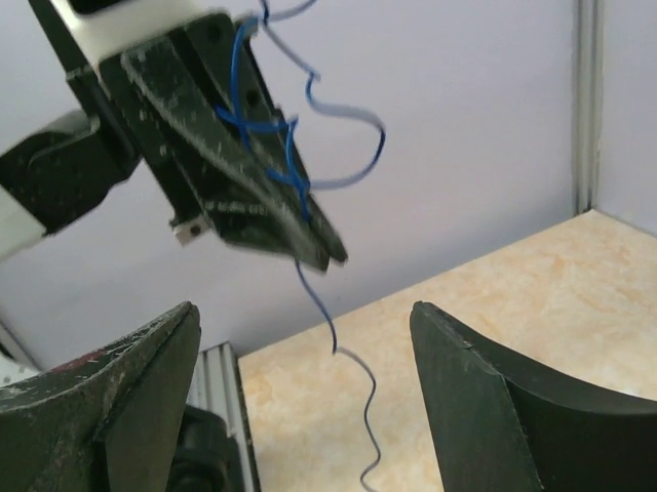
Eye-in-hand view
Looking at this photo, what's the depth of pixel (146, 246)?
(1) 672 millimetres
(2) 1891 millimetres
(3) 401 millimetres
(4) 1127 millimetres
1

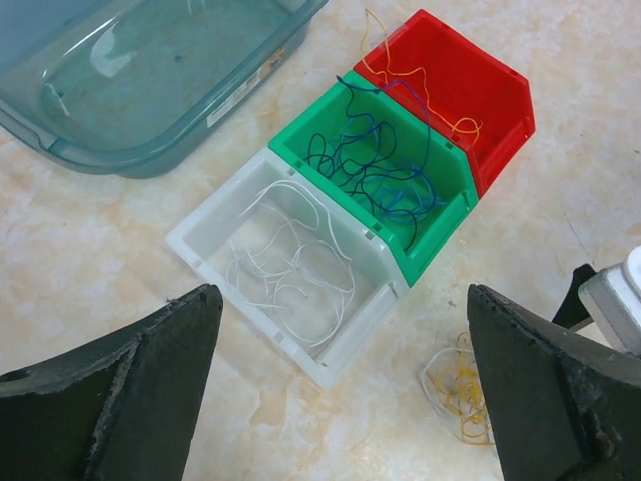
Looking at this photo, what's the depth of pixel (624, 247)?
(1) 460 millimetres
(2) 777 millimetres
1

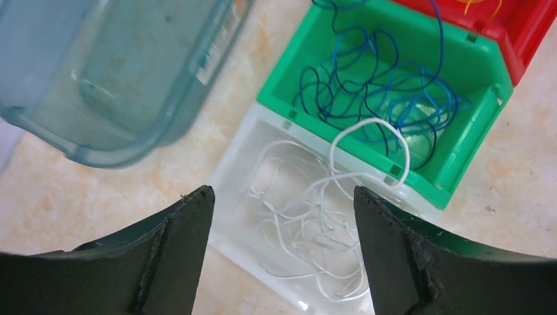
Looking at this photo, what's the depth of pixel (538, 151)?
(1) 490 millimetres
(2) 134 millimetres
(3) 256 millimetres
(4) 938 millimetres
3

